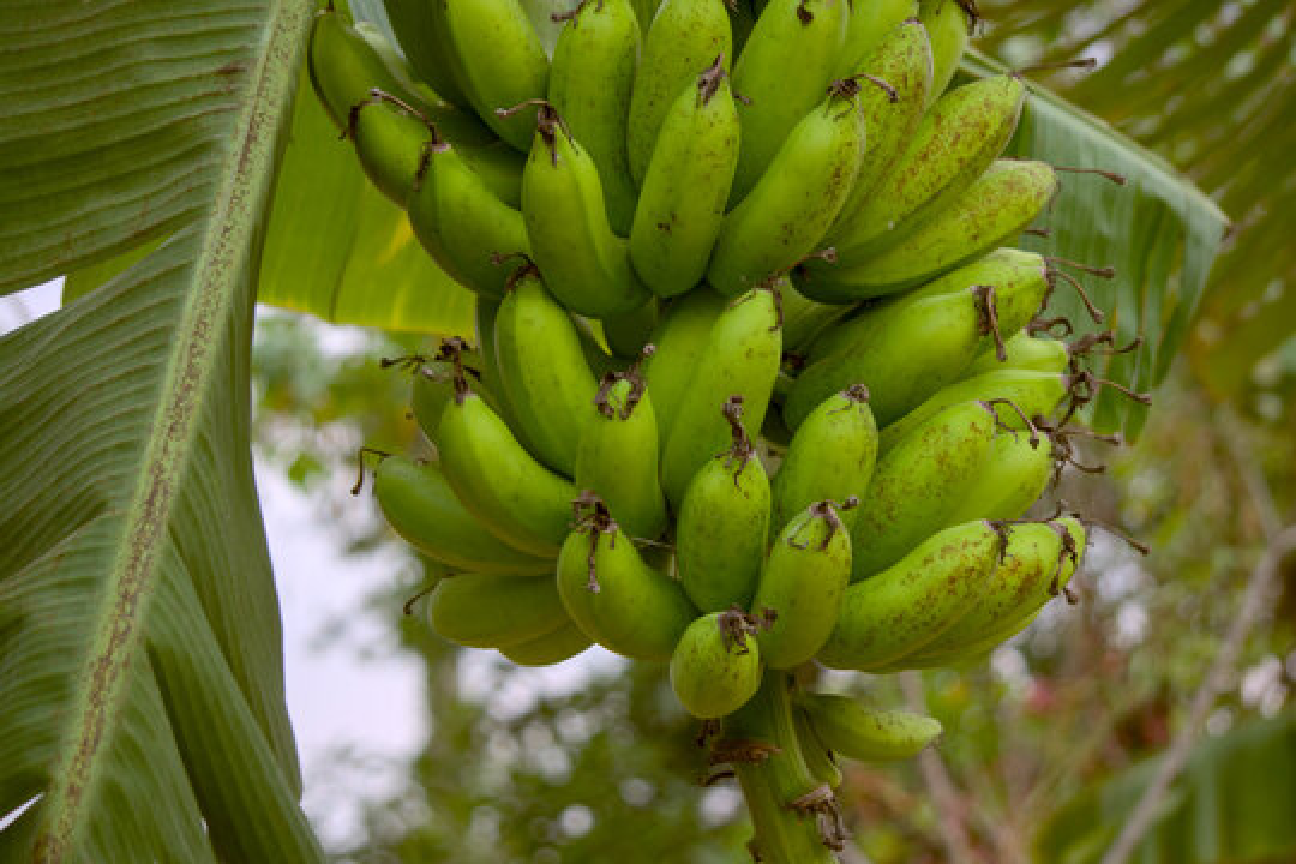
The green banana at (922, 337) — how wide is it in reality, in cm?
4.0 cm

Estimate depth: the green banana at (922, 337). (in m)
0.824 m

